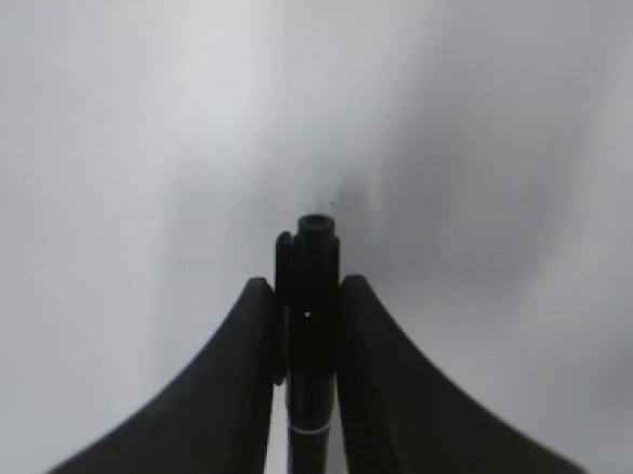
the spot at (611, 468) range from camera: 16.8 centimetres
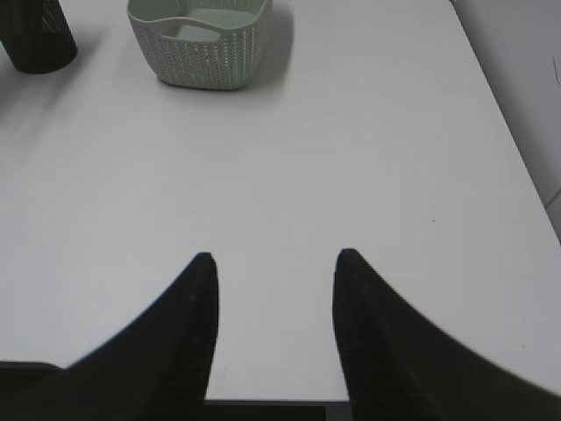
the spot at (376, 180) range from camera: 43.5 centimetres
